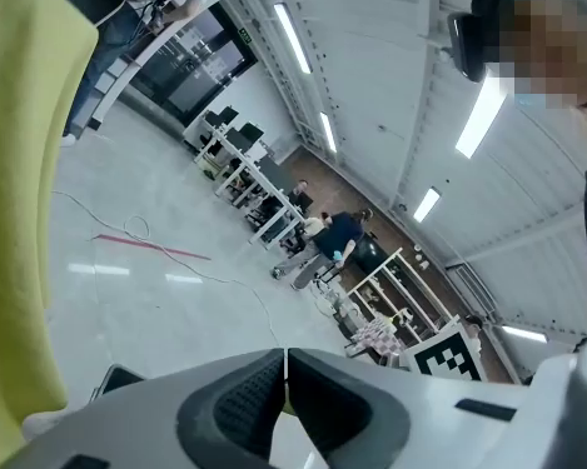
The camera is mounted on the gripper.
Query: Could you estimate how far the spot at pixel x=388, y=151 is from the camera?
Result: 3.3 meters.
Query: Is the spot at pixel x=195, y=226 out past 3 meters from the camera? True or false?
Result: False.
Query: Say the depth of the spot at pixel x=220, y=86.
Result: 3.6 meters.
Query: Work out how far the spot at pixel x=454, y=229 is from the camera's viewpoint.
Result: 3.0 meters.
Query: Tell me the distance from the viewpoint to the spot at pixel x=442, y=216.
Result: 3.2 meters.
